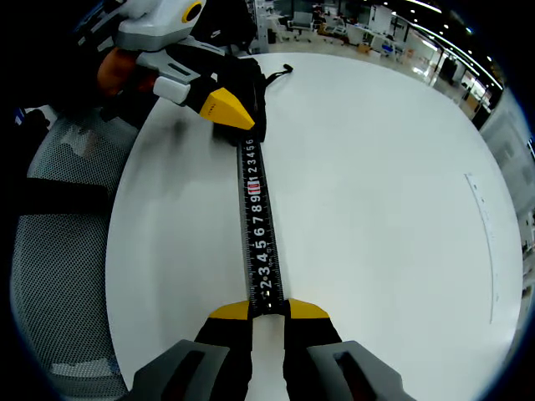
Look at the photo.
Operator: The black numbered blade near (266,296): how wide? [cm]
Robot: 2.2 centimeters
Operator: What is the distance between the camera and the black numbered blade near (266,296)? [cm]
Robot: 10.7 centimeters
